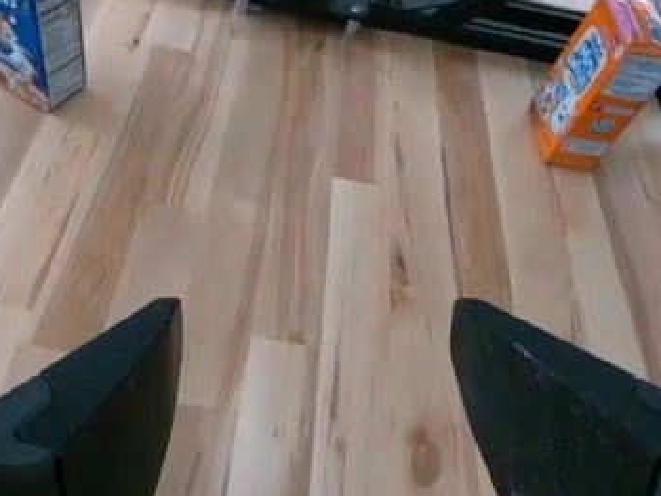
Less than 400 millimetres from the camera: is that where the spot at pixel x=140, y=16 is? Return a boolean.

False

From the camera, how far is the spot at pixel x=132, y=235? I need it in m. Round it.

0.40 metres.

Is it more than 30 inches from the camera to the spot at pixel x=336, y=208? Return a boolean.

False

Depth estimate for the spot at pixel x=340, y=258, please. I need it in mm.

433 millimetres.

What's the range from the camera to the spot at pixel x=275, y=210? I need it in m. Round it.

0.44 metres.

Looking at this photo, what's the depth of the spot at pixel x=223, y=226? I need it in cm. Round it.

42 centimetres.

